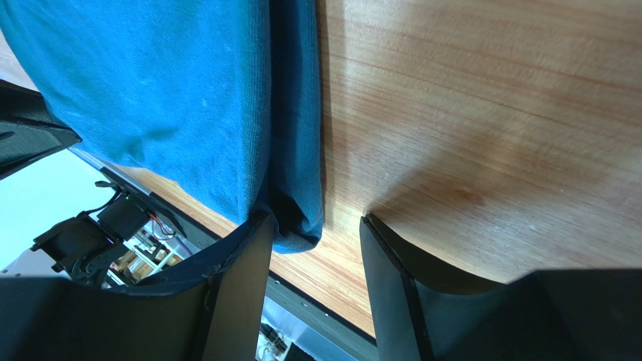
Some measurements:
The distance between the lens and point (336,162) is 13 cm.
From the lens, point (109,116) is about 21 cm away.
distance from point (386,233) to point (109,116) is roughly 19 cm
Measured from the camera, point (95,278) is 48 cm away.
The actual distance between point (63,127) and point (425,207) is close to 25 cm.
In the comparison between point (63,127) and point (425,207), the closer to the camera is point (425,207).
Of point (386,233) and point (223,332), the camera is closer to point (223,332).
